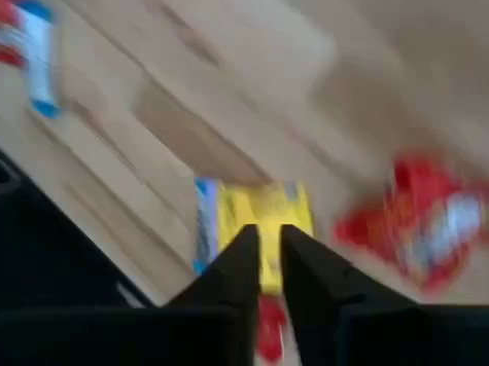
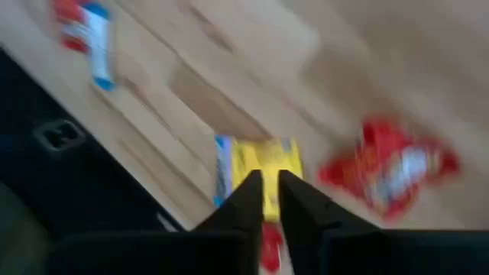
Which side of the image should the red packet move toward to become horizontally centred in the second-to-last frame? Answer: left
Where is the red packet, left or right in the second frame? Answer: right
